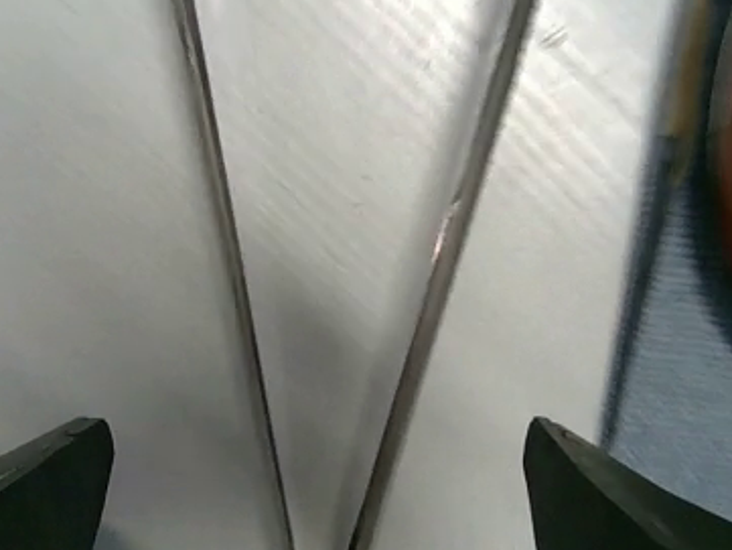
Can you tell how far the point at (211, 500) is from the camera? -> Approx. 0.249 m.
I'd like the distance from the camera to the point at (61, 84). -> Approx. 0.223 m.
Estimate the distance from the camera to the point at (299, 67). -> Approx. 0.226 m.
